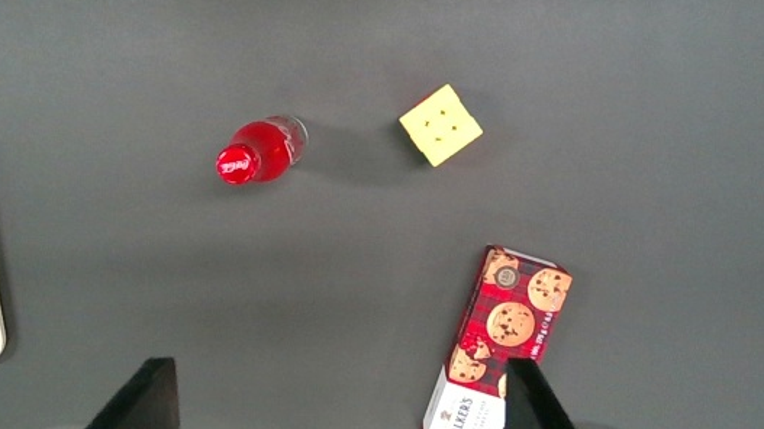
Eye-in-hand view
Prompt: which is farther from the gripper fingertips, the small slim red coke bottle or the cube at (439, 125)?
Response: the cube

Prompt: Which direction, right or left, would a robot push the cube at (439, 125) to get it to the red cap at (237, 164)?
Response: left

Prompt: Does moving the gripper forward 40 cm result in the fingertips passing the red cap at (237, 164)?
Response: yes

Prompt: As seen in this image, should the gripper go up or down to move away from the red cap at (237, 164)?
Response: down

